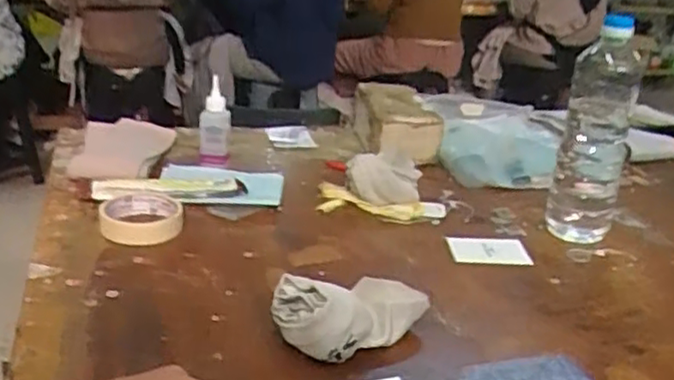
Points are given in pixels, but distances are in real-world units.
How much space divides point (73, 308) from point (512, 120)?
0.858 m

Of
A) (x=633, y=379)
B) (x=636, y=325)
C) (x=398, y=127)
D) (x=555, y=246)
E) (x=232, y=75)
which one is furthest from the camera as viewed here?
(x=232, y=75)

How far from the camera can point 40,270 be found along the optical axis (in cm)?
67.5

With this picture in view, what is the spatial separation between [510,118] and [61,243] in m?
0.824

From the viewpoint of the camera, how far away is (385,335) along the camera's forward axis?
59.6 cm

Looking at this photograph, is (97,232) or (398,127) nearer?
(97,232)

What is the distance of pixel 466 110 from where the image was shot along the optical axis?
47.72 inches

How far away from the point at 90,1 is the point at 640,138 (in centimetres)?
173.9

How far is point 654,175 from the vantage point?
3.469ft

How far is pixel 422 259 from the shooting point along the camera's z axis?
0.765 metres

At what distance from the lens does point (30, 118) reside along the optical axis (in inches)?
106.01

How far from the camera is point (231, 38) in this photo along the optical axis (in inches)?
101.07

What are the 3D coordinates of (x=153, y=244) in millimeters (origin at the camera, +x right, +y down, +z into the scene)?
(-198, 58, 734)

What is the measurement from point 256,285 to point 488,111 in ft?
2.270

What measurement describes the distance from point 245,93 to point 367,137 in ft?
4.979

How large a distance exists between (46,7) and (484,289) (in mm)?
2328

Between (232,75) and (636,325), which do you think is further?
(232,75)

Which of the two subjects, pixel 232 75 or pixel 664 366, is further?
pixel 232 75

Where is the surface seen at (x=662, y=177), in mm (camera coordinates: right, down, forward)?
(504, -20, 1054)

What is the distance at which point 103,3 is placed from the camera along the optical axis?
211.0 cm

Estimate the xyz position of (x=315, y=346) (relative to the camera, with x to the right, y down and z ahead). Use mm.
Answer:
(-18, 128, 558)

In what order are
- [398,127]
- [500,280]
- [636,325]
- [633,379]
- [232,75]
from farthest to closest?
[232,75] → [398,127] → [500,280] → [636,325] → [633,379]

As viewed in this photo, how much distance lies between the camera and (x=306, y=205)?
0.897m
